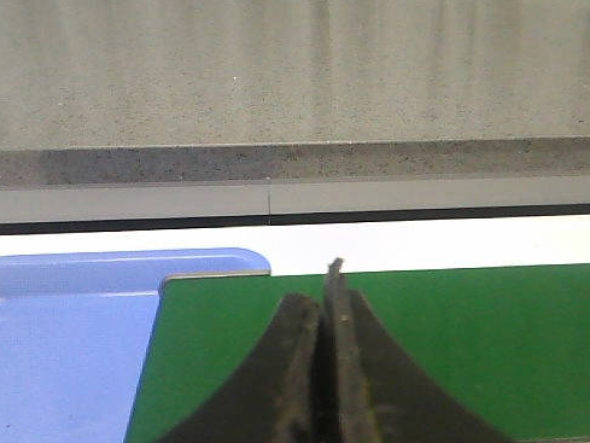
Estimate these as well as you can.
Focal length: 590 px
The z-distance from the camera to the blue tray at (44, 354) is forty-seven centimetres.
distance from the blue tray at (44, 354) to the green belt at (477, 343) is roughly thirty-two centimetres
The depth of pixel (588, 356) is thirty-six centimetres.
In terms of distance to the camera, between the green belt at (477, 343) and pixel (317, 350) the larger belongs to the green belt at (477, 343).
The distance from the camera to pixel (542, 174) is fifty-nine centimetres.
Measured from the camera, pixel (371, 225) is sixty-two centimetres away.
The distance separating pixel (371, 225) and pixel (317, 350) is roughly fifty-two centimetres.
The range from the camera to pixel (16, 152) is fifty-six centimetres.
